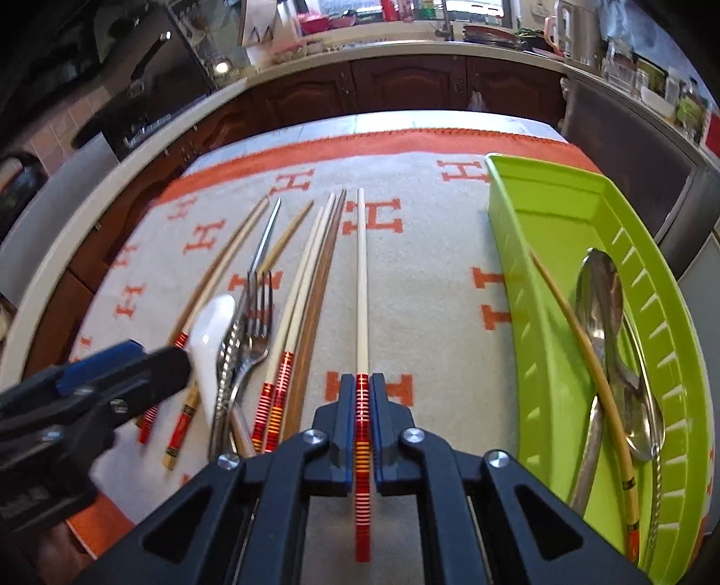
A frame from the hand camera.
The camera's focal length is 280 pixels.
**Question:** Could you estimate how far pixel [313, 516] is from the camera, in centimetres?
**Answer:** 10.4 cm.

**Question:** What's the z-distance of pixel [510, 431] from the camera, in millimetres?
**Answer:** 111 mm.

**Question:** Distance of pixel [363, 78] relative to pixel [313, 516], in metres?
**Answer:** 0.994 m.

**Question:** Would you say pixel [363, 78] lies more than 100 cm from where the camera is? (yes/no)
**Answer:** No.

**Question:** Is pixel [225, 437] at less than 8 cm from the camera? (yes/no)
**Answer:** No.

